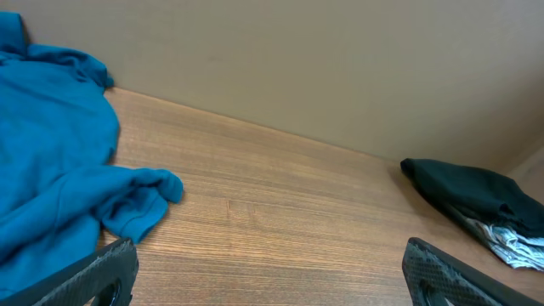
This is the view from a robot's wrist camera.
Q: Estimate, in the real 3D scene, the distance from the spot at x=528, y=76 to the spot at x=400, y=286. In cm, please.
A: Roughly 66.9 cm
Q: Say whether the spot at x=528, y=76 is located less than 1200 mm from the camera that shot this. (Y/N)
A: Y
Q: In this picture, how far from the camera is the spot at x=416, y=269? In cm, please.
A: Roughly 8.7 cm
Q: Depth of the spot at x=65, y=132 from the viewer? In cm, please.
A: Roughly 35.5 cm
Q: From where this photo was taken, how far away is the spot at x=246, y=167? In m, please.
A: Roughly 0.475 m
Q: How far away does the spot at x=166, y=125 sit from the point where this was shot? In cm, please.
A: Roughly 48.9 cm
